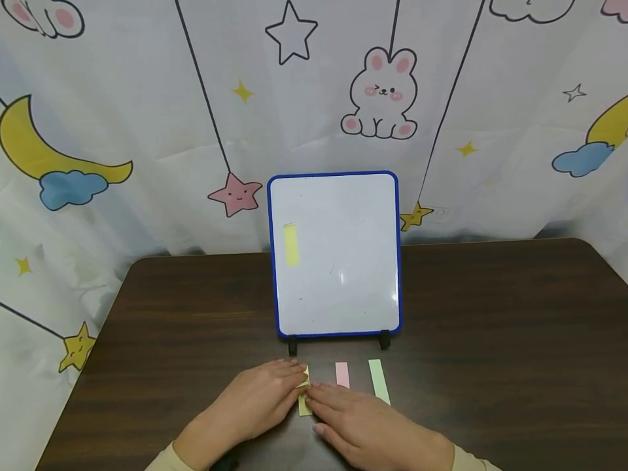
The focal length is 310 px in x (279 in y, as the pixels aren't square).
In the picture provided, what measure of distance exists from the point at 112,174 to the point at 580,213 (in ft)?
3.185

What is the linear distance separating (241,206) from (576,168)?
2.000 feet

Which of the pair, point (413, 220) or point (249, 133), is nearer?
point (249, 133)

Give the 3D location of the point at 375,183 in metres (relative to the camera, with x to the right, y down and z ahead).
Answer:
(0.099, -0.092, 0.491)

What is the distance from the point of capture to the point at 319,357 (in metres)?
0.513

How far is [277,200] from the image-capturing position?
49.5 cm

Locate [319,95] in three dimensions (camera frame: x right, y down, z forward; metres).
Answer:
(0.008, -0.226, 0.445)

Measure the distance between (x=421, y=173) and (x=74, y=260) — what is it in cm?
64.5

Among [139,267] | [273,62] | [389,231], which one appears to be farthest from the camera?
[139,267]

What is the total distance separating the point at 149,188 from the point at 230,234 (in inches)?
6.91

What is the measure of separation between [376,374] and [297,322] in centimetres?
15.4

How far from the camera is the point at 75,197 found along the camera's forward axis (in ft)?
1.769

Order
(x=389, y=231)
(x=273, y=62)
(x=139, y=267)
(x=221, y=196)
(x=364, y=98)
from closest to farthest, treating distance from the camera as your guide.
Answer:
(x=273, y=62), (x=364, y=98), (x=389, y=231), (x=221, y=196), (x=139, y=267)

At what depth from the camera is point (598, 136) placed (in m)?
0.498

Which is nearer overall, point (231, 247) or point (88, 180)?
point (88, 180)

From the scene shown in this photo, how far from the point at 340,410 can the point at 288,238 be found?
0.278m

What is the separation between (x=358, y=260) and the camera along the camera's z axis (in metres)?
0.506

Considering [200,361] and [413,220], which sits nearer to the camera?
[200,361]

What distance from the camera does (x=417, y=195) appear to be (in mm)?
611

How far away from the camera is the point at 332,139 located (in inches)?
19.97

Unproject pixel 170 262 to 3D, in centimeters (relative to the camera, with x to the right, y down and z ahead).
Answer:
(-32.2, 6.7, 69.3)

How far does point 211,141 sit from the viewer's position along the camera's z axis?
1.581 ft

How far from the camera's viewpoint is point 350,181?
49.3cm
